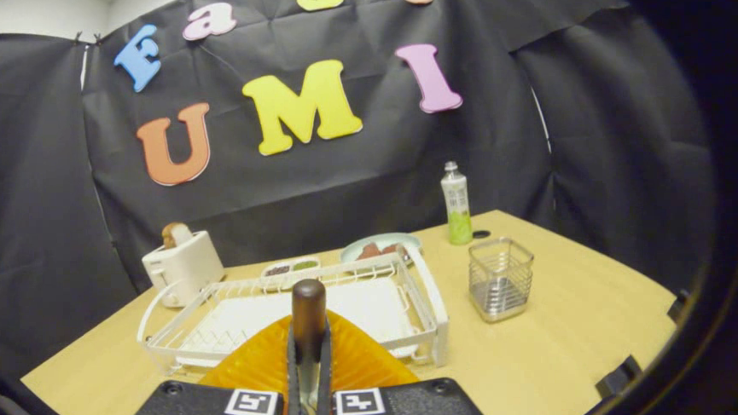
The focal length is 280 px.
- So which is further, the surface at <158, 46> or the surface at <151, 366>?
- The surface at <158, 46>.
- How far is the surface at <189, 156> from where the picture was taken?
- Approx. 76.8 cm.
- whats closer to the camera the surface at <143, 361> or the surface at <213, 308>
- The surface at <143, 361>.
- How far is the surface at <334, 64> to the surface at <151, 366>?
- Approx. 106.4 cm.
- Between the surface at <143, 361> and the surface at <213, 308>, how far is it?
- Approx. 21.2 cm.
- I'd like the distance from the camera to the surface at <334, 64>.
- Approx. 82.2 cm.
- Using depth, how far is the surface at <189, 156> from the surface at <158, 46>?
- Approx. 59.0 cm.
